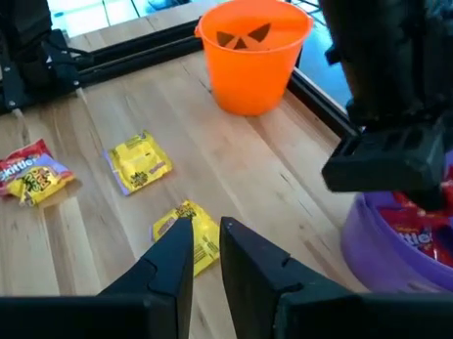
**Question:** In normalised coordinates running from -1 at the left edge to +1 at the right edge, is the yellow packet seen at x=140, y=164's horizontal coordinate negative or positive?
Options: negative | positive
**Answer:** negative

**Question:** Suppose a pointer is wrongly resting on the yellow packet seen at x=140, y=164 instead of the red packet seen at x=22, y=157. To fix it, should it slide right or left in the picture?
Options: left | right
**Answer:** left

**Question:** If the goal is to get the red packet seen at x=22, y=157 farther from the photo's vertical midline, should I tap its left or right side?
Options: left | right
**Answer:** right

